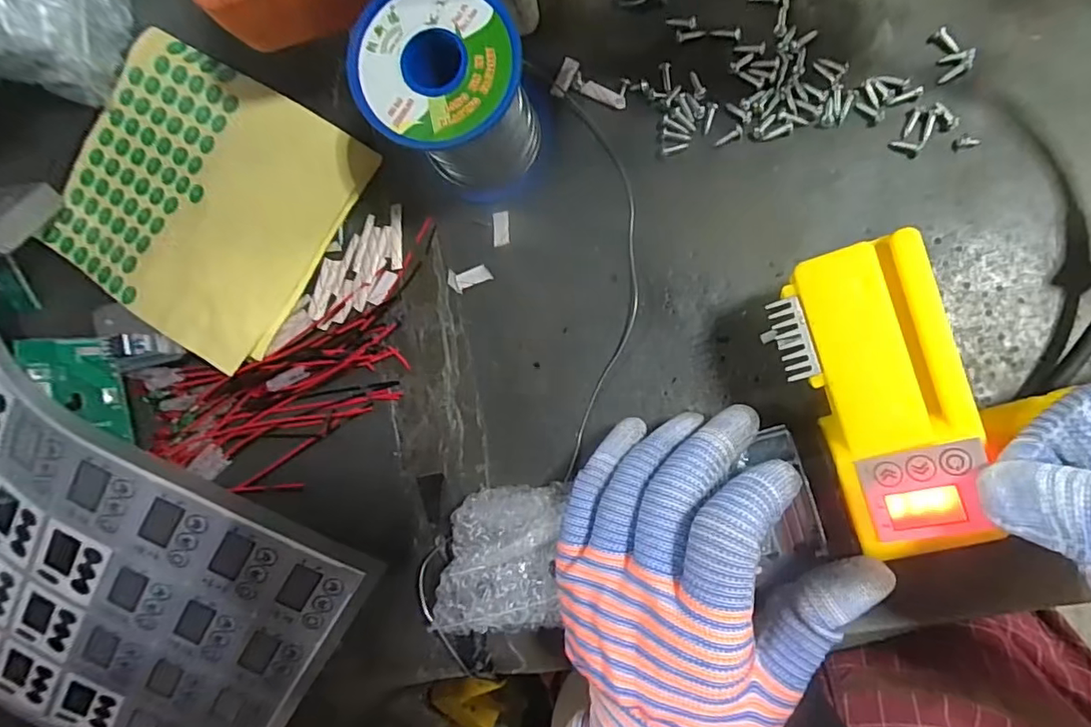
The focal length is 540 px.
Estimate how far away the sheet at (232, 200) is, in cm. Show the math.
Opposite edges: (87, 133), (315, 270)
True size ≈ 13.5 cm
Apparent size = √((315 - 87)² + (270 - 133)²) = 266 px
Depth = focal length × true size / apparent size = 540 × 13.5 / 266 = 27.4 cm
